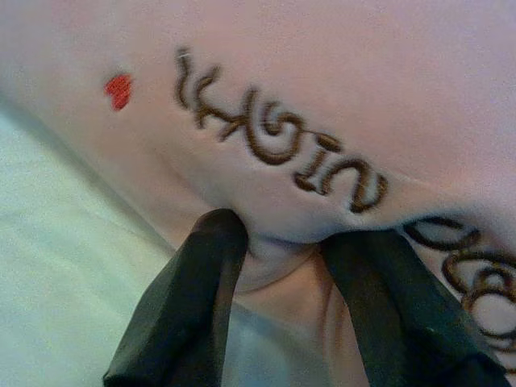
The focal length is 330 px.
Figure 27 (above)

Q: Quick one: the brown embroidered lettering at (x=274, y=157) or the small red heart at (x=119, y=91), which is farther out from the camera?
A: the small red heart
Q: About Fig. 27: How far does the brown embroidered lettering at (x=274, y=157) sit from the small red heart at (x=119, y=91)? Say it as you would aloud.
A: five centimetres
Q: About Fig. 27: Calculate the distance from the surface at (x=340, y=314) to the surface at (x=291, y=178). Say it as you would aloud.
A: four centimetres
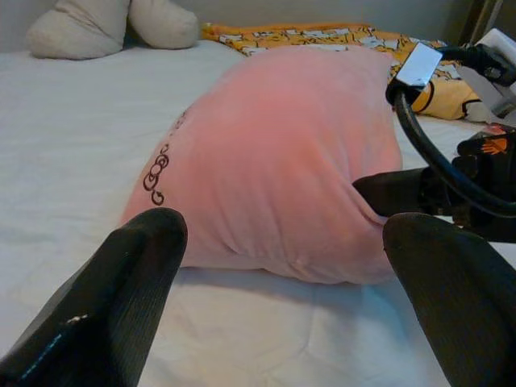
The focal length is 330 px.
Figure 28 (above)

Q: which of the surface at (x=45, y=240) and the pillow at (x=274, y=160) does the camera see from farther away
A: the surface at (x=45, y=240)
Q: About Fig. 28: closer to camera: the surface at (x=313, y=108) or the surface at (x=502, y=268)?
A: the surface at (x=502, y=268)
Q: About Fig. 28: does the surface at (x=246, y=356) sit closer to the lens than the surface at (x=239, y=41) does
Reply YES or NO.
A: YES
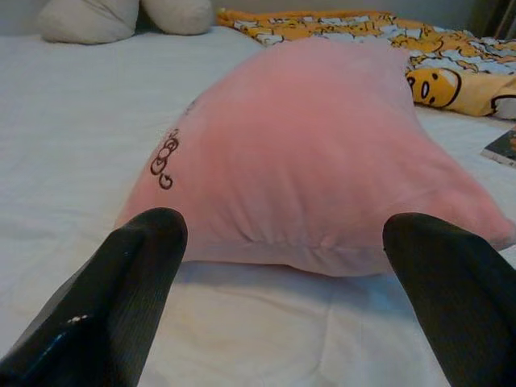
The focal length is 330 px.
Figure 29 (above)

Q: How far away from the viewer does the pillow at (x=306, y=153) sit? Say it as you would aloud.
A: twenty-two centimetres
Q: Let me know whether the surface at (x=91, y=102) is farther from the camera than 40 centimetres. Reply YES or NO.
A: YES
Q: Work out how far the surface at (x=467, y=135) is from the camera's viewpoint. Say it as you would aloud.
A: fifty-one centimetres
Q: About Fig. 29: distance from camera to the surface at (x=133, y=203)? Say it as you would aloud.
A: twenty-six centimetres
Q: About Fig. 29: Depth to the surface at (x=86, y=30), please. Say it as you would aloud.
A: eighty-six centimetres
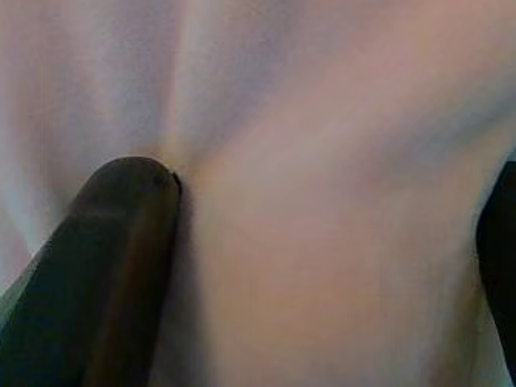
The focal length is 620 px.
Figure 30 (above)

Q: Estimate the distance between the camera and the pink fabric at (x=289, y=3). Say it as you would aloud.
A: eight centimetres
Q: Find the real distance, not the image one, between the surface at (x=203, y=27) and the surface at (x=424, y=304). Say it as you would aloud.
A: five centimetres
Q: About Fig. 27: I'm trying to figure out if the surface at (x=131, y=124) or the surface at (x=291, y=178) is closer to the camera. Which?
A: the surface at (x=291, y=178)
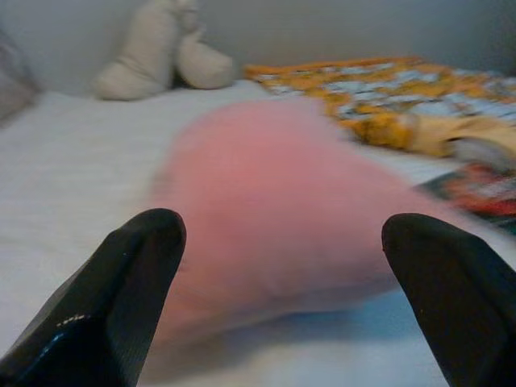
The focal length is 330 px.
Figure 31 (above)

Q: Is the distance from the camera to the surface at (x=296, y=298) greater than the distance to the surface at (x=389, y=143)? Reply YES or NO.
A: NO
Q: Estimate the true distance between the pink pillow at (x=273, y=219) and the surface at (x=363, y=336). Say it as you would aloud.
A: fourteen centimetres
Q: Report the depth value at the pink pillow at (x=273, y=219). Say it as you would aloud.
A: twenty-four centimetres
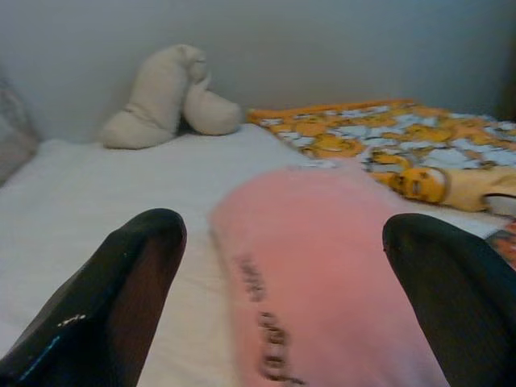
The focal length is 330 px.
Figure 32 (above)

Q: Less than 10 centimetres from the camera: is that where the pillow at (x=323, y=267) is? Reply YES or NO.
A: NO
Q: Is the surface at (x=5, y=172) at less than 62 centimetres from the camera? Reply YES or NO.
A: NO
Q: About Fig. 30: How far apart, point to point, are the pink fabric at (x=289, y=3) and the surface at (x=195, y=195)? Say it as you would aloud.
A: three centimetres
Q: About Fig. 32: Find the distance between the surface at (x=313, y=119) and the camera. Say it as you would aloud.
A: one hundred twenty-five centimetres
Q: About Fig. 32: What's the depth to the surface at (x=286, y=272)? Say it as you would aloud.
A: twenty-seven centimetres
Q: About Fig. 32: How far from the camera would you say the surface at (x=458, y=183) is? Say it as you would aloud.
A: fifty-nine centimetres
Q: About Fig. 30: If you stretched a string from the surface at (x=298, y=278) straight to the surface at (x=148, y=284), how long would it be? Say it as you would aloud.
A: two centimetres
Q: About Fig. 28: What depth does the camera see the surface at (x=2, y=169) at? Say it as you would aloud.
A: forty-two centimetres
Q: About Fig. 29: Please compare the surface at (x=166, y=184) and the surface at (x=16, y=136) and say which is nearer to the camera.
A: the surface at (x=166, y=184)
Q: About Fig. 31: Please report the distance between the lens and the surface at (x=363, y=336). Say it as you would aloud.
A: twenty-nine centimetres
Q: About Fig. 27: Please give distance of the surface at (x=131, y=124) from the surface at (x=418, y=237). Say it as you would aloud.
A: nine centimetres
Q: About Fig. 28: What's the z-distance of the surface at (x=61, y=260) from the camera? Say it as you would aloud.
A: twenty-nine centimetres
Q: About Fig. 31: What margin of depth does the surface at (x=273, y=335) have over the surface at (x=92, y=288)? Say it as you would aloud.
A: twenty-three centimetres
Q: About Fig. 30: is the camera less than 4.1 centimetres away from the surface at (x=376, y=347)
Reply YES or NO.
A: NO
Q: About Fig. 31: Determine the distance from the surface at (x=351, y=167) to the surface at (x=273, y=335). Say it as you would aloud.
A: sixteen centimetres
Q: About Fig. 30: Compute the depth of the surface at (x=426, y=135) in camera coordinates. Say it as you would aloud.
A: eight centimetres
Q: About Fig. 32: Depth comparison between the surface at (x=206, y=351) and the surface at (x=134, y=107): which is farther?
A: the surface at (x=134, y=107)
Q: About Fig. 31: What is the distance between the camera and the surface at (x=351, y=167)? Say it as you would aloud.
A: twenty-seven centimetres
